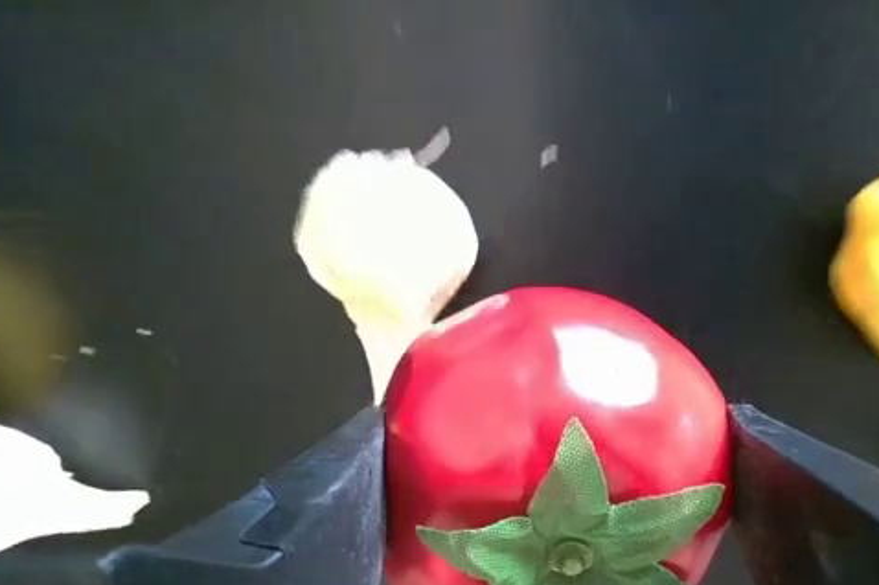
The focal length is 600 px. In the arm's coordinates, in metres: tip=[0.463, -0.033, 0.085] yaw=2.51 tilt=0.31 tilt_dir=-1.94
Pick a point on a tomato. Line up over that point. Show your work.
Tomato: pixel (550, 359)
Where the gripper would land: (572, 434)
Gap right in the picture ≈ -0.004 m
Gap up in the picture ≈ 0.016 m
Picture right, in the arm's axes = (cos(yaw), sin(yaw)) = (cos(2.51), sin(2.51)) = (-0.807, 0.590)
Picture up, in the arm's axes = (-sin(yaw), cos(yaw)) = (-0.590, -0.807)
Move = gap right × picture right + gap up × picture up = -0.004 × (-0.807, 0.590) + 0.016 × (-0.590, -0.807) = (-0.006, -0.015) m
New position = tip + move = (0.463, -0.033) + (-0.006, -0.015) = (0.457, -0.048) m
Distance to move = √((-0.006)² + (-0.015)²) = 0.016 m
Lined up before the move (within 0.02 m)? 0.016 < 0.02, so yes
